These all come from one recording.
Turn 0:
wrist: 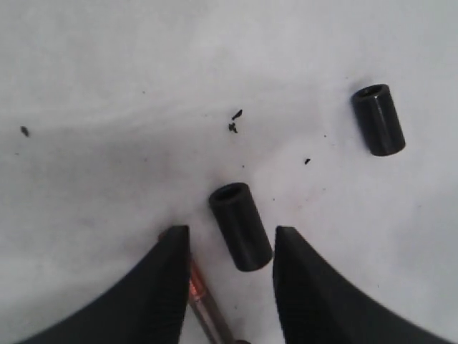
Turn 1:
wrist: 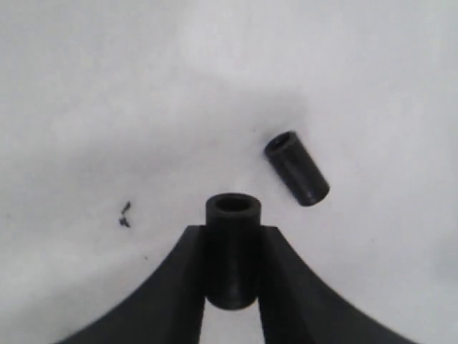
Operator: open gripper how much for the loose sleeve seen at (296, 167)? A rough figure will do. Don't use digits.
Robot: Two centimetres.
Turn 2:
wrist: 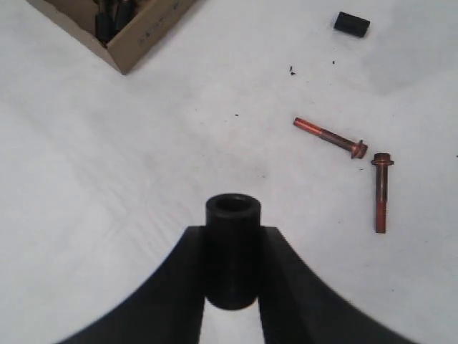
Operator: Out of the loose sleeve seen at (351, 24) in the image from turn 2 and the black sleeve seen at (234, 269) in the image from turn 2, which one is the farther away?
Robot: The loose sleeve.
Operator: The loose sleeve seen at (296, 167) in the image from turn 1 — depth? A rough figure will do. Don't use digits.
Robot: Nineteen centimetres.
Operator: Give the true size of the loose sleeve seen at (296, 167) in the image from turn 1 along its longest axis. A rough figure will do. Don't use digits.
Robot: Four centimetres.
